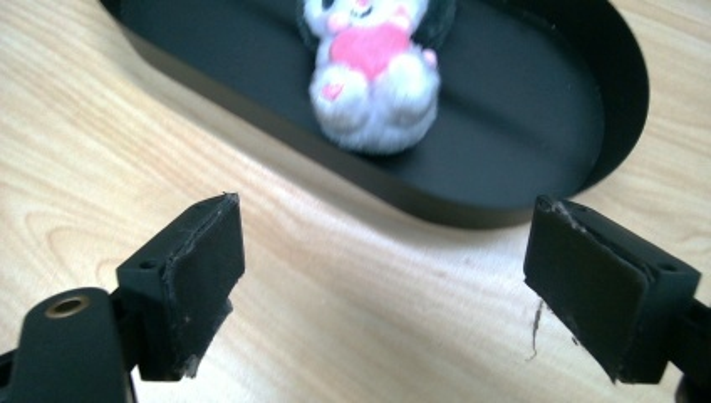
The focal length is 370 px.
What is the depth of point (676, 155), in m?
0.187
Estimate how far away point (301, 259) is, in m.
0.163
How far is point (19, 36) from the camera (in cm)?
20.8
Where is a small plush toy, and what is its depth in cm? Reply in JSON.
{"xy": [374, 88], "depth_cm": 14.1}
